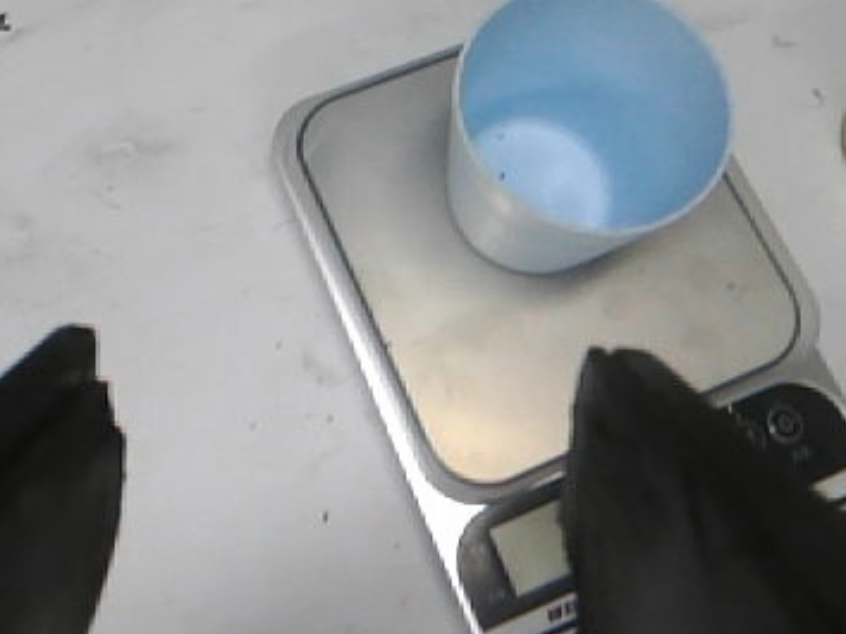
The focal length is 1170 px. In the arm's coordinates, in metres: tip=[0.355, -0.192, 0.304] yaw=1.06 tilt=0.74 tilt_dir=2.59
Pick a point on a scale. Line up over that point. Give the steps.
Scale: at (471, 348)
Going straight down, the gripper lands at: (299, 585)
Gap right in the image ≈ 0.050 m
Gap up in the image ≈ 0.070 m
Image right, in the arm's axes = (cos(yaw), sin(yaw)) = (cos(1.06), sin(1.06)) = (0.489, 0.872)
Image up, in the arm's axes = (-sin(yaw), cos(yaw)) = (-0.872, 0.489)
Move = gap right · image right + gap up · image up = 0.050 · (0.489, 0.872) + 0.070 · (-0.872, 0.489) = (-0.037, 0.078) m
New position = tip + move = (0.355, -0.192) + (-0.037, 0.078) = (0.318, -0.114) m
Distance to move = √((-0.037)² + 0.078²) = 0.086 m
Lined up before moving (within 0.02 m)? 0.086 ≥ 0.02, so no
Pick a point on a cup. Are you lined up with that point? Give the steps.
Cup: at (589, 137)
Going straight down, the gripper lands at: (299, 585)
Gap right in the image ≈ 0.086 m
Gap up in the image ≈ 0.135 m
Image right, in the arm's axes = (cos(yaw), sin(yaw)) = (cos(1.06), sin(1.06)) = (0.489, 0.872)
Image up, in the arm's axes = (-sin(yaw), cos(yaw)) = (-0.872, 0.489)
Move = gap right · image right + gap up · image up = 0.086 · (0.489, 0.872) + 0.135 · (-0.872, 0.489) = (-0.076, 0.141) m
New position = tip + move = (0.355, -0.192) + (-0.076, 0.141) = (0.279, -0.051) m
Distance to move = √((-0.076)² + 0.141²) = 0.160 m
Lined up (within 0.02 m)? 0.160 ≥ 0.02, so no
